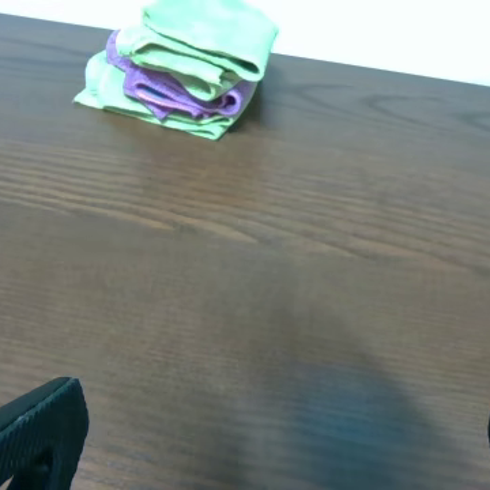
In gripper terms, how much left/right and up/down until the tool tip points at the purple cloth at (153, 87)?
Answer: left 116 mm, then up 26 mm
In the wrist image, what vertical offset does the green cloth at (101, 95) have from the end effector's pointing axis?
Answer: up 16 mm
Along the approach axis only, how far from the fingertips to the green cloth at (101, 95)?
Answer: about 371 mm
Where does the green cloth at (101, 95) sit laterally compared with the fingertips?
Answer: left 175 mm
